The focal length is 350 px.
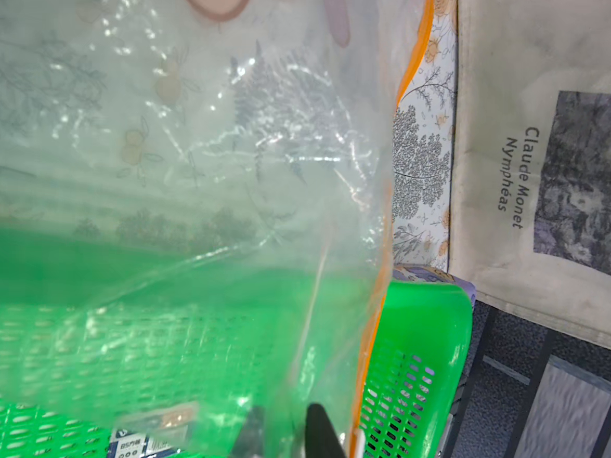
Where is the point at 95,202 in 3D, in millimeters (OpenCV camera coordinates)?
(-100, -12, 160)

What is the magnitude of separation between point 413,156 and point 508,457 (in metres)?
0.55

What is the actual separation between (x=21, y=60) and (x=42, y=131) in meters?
0.03

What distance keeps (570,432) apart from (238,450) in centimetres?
67.4

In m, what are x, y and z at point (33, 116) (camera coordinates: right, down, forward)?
(-0.112, -0.043, 0.135)

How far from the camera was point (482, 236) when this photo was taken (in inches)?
16.69

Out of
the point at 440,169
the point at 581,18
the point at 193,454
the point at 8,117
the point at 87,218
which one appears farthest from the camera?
the point at 440,169

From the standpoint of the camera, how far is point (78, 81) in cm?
14.3

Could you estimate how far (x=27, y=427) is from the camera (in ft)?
0.54

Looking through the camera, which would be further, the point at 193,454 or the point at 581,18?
the point at 581,18

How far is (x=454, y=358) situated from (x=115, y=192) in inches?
10.46

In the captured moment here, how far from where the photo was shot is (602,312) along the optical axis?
1.227 ft

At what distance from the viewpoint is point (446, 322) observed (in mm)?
277

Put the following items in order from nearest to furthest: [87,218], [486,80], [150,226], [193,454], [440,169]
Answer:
[87,218] < [150,226] < [193,454] < [486,80] < [440,169]

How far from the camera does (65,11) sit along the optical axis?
0.13m

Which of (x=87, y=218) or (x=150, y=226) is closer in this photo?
(x=87, y=218)

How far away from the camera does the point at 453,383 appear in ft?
0.95

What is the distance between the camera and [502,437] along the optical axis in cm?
61.9

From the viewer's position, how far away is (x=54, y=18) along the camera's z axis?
13.2cm

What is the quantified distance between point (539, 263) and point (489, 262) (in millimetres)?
52

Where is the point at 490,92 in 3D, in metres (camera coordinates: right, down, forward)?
(0.175, -0.123, 0.347)

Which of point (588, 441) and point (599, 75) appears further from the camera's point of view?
point (588, 441)

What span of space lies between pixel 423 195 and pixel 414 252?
0.06m
